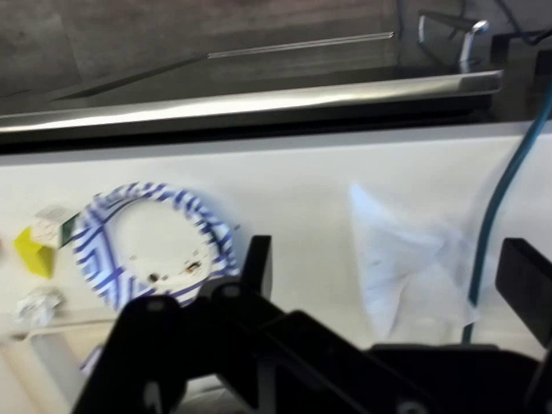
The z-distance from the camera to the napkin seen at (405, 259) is 39.4 cm.
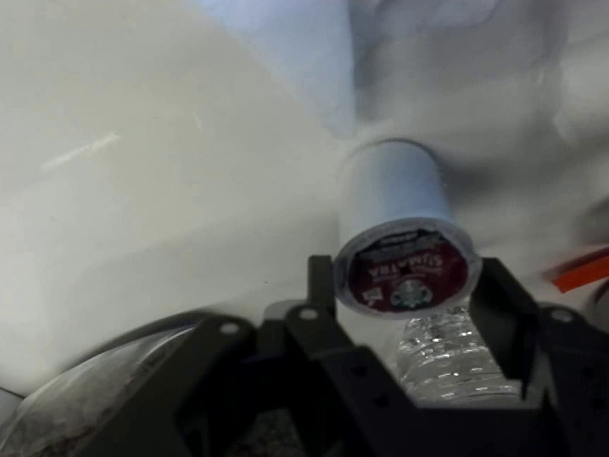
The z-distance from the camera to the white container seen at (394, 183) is 16.5 cm.
